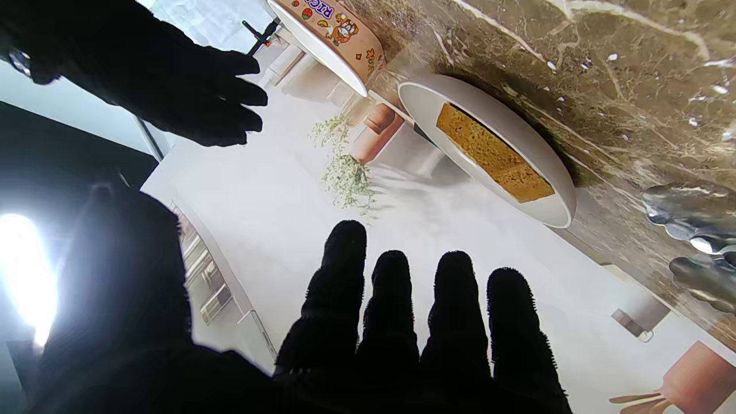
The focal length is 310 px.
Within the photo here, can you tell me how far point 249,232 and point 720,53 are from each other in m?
0.92

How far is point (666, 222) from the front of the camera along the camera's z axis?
23.8cm

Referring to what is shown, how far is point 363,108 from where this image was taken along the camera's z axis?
0.84 m

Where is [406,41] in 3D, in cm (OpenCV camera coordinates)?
(3.6, -18.2, 33.4)

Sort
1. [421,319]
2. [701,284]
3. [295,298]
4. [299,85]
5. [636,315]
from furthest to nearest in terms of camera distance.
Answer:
[299,85], [295,298], [421,319], [636,315], [701,284]

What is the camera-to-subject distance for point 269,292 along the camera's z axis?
2.683 feet

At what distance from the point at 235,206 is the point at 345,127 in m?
0.41

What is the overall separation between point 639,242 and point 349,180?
596 millimetres

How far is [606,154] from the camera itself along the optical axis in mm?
235

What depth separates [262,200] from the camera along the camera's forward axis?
2.962 ft

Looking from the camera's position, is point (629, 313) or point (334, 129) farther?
point (334, 129)

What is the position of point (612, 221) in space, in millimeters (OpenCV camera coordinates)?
(260, 10, 338)

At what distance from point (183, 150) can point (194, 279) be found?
1.544 ft

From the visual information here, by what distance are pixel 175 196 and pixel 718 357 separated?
1353 millimetres

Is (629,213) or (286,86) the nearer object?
(629,213)

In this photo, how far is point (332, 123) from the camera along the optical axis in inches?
34.24

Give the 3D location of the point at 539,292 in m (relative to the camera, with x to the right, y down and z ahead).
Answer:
(0.312, 0.150, 0.585)

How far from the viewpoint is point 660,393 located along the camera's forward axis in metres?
0.47

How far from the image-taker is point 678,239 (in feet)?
0.81

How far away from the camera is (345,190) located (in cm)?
80.3

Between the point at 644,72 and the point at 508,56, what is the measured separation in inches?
3.61

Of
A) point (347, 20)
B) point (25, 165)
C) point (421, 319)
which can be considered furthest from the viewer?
point (25, 165)

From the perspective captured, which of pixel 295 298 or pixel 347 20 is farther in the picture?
pixel 295 298
